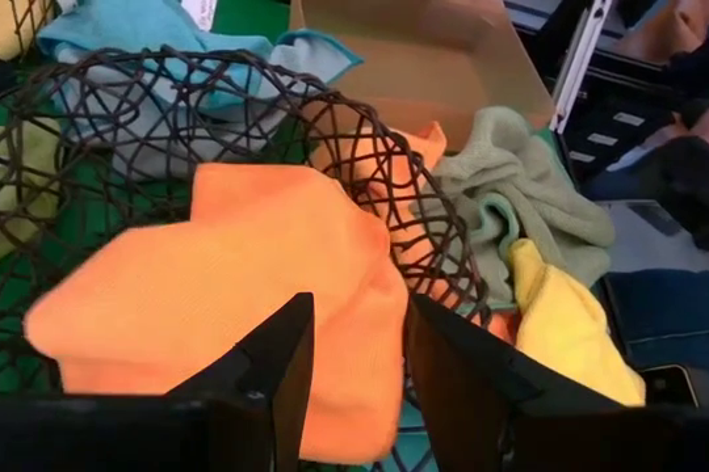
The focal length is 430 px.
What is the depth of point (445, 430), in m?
0.079
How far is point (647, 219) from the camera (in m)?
1.136
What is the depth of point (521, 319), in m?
0.307
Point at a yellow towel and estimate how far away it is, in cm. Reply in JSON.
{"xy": [563, 340], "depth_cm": 29.4}
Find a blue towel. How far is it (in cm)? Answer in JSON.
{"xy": [129, 25], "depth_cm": 35.3}
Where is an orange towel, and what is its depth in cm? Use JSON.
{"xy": [184, 282], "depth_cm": 18.2}
